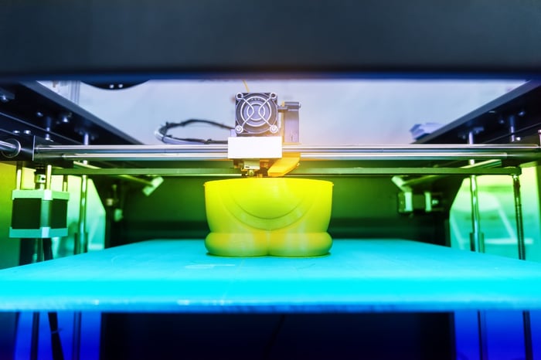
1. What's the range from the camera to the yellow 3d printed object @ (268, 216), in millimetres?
369 mm
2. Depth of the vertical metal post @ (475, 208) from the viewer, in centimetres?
47.7 cm
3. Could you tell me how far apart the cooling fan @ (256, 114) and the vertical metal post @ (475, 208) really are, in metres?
0.317 m
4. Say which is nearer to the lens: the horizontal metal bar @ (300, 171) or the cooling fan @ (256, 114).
the cooling fan
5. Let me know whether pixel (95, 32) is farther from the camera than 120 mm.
yes
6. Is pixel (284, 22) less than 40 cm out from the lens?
yes
